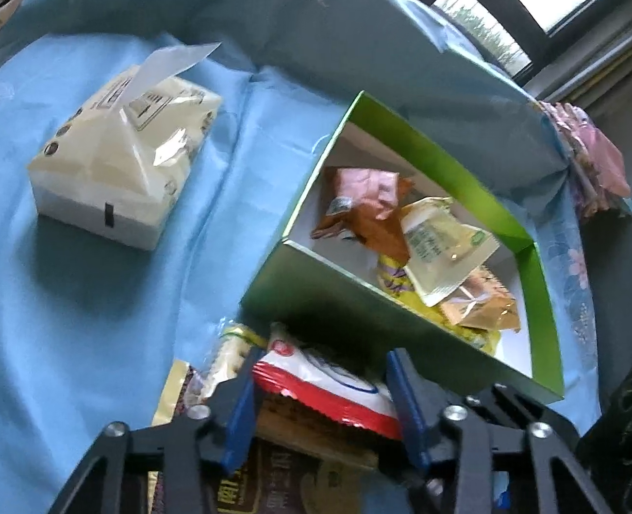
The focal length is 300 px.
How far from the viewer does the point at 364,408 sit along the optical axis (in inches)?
3.96

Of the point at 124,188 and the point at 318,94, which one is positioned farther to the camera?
the point at 318,94

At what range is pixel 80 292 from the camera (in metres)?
0.122

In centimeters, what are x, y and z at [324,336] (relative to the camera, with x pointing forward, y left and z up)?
(16.8, -0.4, -4.6)

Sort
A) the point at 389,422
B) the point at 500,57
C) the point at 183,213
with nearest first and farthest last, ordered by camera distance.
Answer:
the point at 389,422, the point at 183,213, the point at 500,57

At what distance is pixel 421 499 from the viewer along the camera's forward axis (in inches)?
3.17

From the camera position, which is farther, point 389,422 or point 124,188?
point 124,188

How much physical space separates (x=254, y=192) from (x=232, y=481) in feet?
0.606

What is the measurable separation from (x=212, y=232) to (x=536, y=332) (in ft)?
1.012

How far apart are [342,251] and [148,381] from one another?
0.507 ft

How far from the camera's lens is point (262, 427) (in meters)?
0.107

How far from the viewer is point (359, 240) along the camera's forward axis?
0.687 feet

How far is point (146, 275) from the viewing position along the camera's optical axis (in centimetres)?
14.7

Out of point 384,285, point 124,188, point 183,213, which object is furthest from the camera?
point 384,285

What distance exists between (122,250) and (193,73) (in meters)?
0.196

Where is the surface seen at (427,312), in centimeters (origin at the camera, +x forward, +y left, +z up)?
(20.9, -8.4, -4.1)

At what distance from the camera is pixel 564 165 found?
0.542 meters

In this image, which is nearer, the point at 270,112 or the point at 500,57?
the point at 270,112

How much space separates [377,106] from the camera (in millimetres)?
243

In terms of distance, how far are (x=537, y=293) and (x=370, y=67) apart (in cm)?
37.1

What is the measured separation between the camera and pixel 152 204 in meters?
0.128

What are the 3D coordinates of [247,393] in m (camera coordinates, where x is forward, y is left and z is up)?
(0.089, 0.023, -0.044)

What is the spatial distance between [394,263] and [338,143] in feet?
0.439
